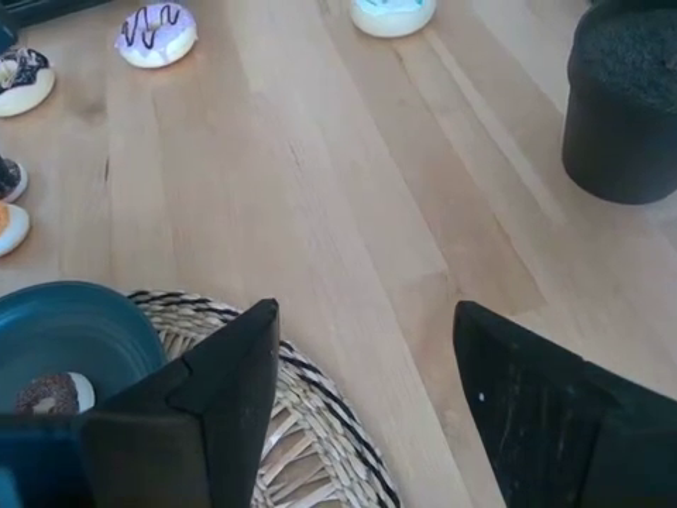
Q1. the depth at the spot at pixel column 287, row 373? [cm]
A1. Roughly 28.9 centimeters.

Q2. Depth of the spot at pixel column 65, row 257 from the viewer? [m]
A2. Roughly 0.366 meters.

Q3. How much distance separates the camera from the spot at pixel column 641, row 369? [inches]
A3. The camera is 10.6 inches from the spot at pixel column 641, row 369.

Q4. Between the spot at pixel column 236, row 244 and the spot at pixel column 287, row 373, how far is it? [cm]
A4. Looks like 11.3 centimeters.

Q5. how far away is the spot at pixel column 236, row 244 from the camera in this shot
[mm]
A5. 351 millimeters, roughly.

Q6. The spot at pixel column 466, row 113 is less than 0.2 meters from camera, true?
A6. no

